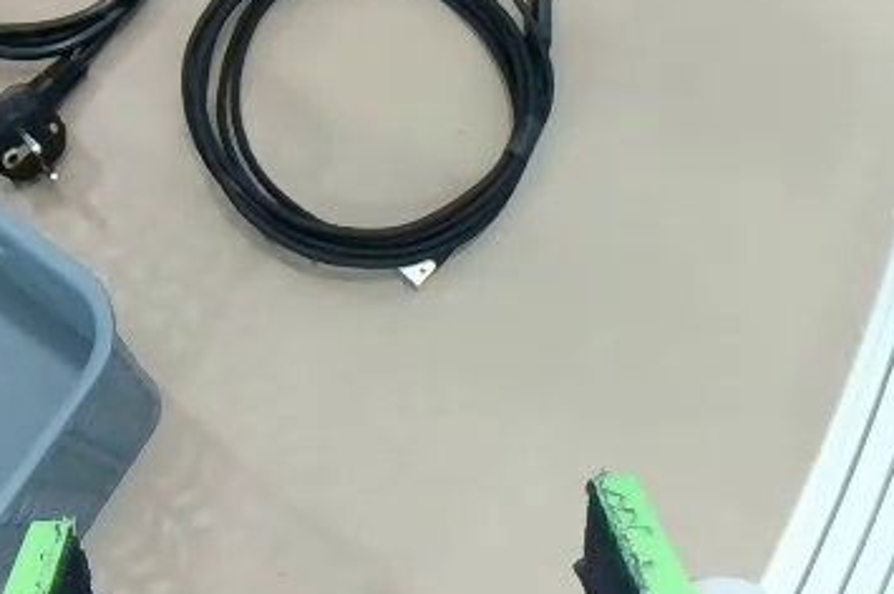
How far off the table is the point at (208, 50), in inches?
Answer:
0.7 inches.
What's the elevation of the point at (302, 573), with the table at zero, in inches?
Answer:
0.0 inches.
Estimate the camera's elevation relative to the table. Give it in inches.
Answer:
14.8 inches.
